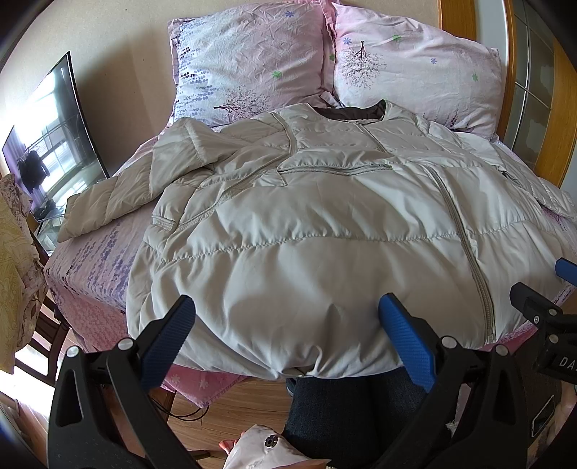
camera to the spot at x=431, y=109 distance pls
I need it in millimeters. The spot at x=431, y=109 sits about 409 mm away.
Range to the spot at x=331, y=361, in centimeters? Its depth is about 9.7 cm.
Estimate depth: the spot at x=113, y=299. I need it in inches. The spot at x=113, y=299 sits about 7.4 in away.
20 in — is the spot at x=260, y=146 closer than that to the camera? Yes.
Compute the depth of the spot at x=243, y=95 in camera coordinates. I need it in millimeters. About 456 mm.
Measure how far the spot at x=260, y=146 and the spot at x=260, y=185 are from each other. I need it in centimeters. Around 13.7 cm, point to point.
